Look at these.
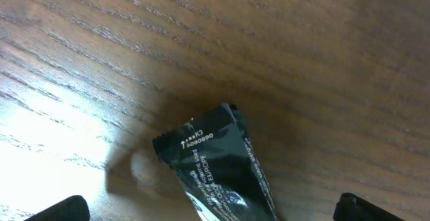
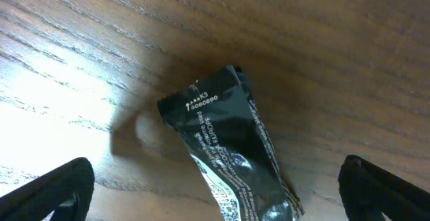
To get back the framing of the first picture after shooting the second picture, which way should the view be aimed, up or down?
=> up
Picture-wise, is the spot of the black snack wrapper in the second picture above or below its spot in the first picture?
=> above
